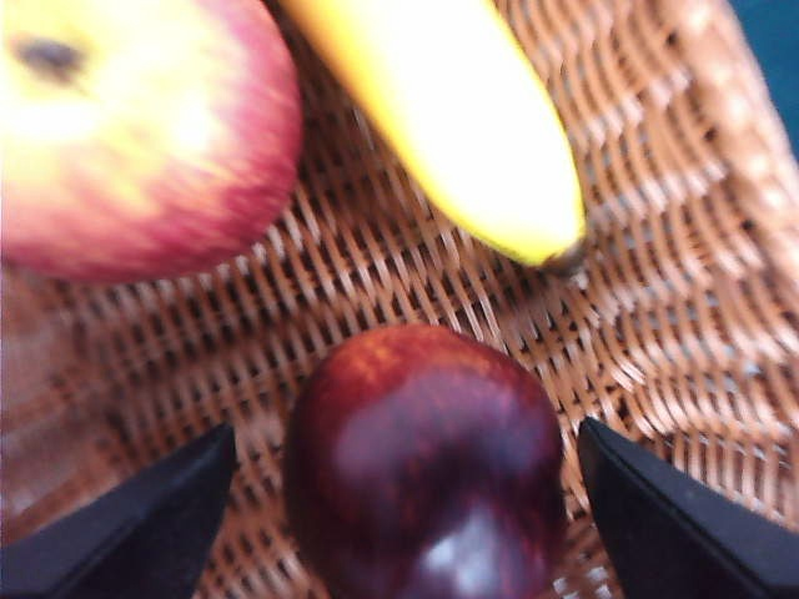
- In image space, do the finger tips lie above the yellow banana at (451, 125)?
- no
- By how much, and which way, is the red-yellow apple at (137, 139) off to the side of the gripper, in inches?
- 1.7 in left
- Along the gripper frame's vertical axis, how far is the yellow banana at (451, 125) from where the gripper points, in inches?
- 2.5 in up
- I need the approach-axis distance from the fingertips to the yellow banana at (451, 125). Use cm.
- 2.1 cm
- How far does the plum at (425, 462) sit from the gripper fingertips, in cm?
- 2.2 cm
